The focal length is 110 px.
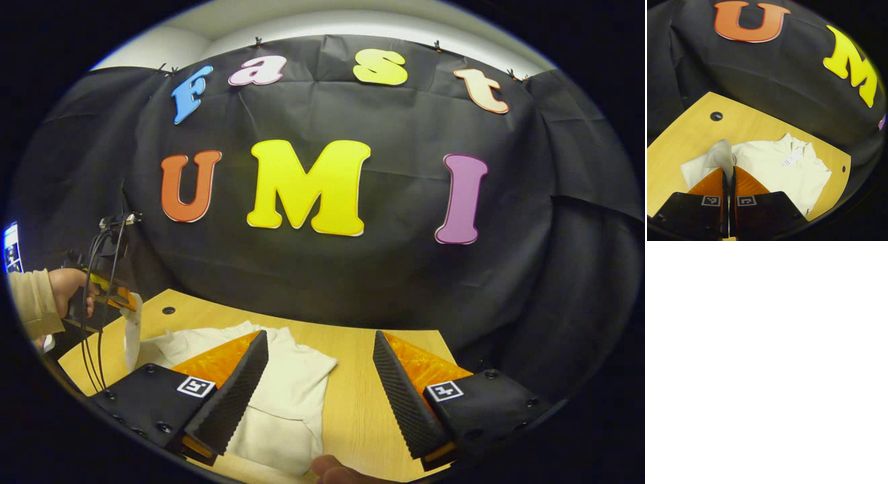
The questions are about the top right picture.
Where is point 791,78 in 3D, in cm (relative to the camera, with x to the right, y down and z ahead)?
(10.2, -17.1, 36.8)

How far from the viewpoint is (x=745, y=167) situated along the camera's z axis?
12.14 inches

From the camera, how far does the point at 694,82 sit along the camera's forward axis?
474 mm

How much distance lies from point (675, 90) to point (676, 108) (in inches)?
6.64

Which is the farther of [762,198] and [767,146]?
[767,146]

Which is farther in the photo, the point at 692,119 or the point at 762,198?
the point at 692,119

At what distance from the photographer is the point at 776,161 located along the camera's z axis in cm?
37.4

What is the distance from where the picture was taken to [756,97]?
1.496 feet

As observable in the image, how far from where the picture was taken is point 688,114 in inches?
14.39

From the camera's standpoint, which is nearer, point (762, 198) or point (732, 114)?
point (762, 198)

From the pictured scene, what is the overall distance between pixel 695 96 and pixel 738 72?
384 mm

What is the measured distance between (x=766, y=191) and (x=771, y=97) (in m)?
0.41

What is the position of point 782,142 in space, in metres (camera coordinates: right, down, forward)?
(0.065, 0.100, 0.443)

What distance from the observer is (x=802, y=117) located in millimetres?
478

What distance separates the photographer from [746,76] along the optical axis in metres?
0.39

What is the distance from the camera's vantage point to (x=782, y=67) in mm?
346

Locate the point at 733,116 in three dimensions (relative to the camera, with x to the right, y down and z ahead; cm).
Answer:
(-14.9, -2.1, 44.9)

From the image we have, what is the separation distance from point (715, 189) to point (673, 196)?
0.139 feet

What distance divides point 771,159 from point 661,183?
0.40 m

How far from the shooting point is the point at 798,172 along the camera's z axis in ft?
1.16

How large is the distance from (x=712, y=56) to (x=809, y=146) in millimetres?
614
